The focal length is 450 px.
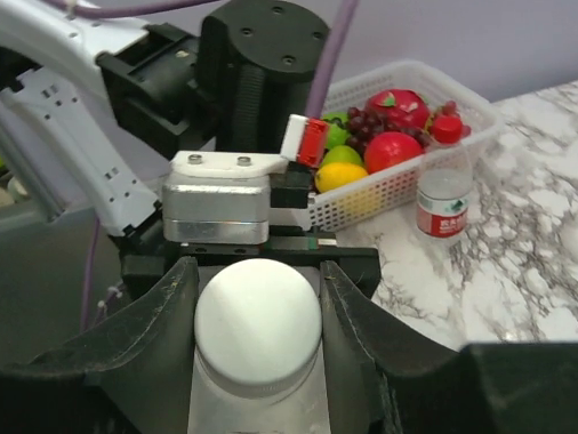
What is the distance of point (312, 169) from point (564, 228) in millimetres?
526

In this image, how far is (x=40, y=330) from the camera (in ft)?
2.091

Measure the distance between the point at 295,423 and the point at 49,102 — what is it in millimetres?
426

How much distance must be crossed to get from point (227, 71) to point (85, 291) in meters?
0.519

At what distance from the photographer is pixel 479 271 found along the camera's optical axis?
56.1cm

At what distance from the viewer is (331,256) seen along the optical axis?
0.222m

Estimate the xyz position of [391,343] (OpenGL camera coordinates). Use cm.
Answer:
(1.8, -2.2, -7.9)

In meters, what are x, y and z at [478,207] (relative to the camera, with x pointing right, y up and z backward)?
(0.267, 0.014, -0.638)

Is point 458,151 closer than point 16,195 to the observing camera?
Yes

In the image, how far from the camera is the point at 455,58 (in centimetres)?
79.0

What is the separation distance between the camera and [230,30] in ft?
0.729

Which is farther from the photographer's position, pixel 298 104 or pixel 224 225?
pixel 298 104

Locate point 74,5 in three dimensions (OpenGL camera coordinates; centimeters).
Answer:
(-16.0, 15.8, -32.7)

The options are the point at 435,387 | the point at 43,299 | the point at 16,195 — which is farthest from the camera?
the point at 16,195

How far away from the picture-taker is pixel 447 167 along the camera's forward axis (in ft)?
1.722

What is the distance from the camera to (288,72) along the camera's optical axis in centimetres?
21.5

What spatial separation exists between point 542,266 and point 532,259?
14 mm

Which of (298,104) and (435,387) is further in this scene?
(298,104)

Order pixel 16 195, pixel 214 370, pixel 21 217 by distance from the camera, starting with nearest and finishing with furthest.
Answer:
pixel 214 370 → pixel 21 217 → pixel 16 195

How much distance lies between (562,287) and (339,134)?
1.205 ft

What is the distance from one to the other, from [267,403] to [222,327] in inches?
1.46

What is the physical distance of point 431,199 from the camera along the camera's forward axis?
1.799ft

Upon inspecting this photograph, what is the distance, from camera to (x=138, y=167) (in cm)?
83.9
